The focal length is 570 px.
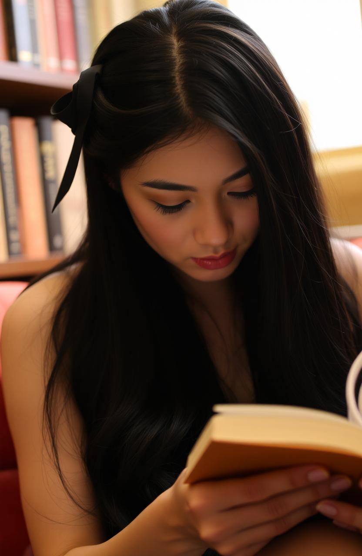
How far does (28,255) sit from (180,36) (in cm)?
74

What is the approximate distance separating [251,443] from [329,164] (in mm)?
1185

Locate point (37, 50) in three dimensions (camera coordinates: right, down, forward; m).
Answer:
(-0.33, -0.53, 1.32)

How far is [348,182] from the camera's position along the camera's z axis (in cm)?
142

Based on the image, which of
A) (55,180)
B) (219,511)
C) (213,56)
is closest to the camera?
(219,511)

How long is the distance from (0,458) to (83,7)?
1079 mm

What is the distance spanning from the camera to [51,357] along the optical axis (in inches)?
34.3

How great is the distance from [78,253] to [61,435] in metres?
0.32

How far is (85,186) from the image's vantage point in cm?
93

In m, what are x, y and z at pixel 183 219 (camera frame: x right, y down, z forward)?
(0.00, -0.08, 0.75)

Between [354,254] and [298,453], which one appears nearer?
[298,453]

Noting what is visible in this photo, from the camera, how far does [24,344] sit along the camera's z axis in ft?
2.85

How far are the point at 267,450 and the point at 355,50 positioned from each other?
127 centimetres

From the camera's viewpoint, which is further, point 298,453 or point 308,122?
point 308,122

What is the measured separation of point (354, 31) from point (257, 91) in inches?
33.8

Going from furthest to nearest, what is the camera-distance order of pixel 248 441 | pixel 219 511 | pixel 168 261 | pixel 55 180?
pixel 55 180
pixel 168 261
pixel 219 511
pixel 248 441

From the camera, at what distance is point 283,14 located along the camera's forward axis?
1.49 meters

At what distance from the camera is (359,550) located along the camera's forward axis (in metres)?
0.59

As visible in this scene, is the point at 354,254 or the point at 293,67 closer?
the point at 354,254

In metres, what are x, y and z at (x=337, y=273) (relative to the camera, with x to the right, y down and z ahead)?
(0.25, -0.01, 0.90)

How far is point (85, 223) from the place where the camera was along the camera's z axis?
4.51ft

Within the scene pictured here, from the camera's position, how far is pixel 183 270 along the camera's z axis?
0.84m

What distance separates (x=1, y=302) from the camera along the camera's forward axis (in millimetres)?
1039
